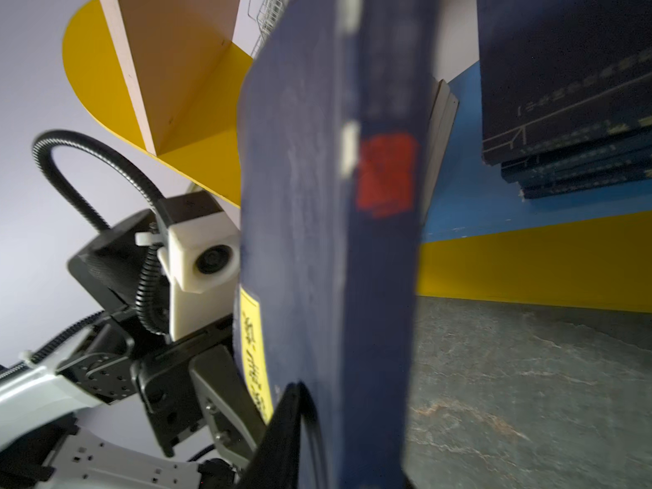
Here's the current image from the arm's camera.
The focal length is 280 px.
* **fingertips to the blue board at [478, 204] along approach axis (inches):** 5.4
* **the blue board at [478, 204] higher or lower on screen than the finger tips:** higher
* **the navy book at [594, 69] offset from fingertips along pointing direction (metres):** 0.074
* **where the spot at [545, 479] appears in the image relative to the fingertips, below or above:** below
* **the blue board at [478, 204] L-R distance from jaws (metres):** right by 0.120
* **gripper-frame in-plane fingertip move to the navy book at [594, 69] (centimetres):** right by 11.7, up by 9.4
